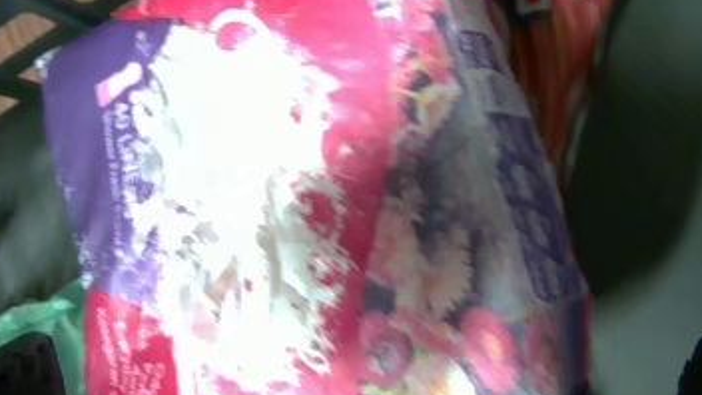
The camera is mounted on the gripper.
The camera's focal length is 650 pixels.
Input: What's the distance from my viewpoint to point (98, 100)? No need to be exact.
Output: Around 0.17 meters.
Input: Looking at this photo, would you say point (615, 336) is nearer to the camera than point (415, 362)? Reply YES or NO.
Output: NO.
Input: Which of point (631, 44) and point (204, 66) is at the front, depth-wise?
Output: Point (204, 66).
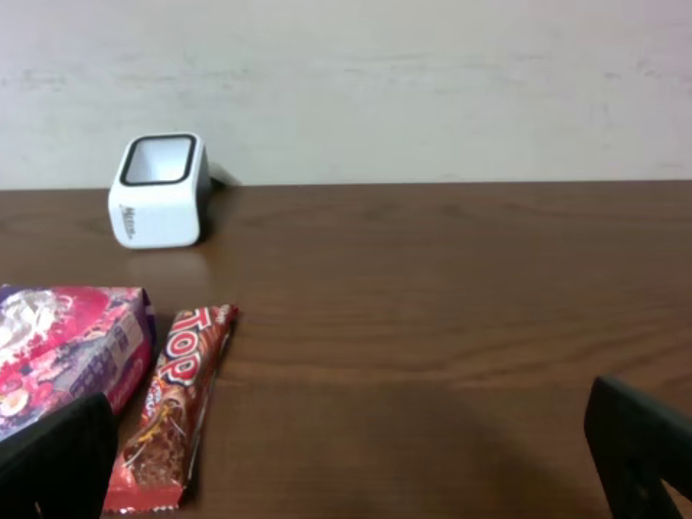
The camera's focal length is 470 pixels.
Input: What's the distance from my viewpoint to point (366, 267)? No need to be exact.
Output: Around 0.44 meters.
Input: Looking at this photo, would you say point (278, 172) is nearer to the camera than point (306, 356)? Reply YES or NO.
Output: NO.
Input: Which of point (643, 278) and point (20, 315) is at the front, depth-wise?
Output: Point (20, 315).
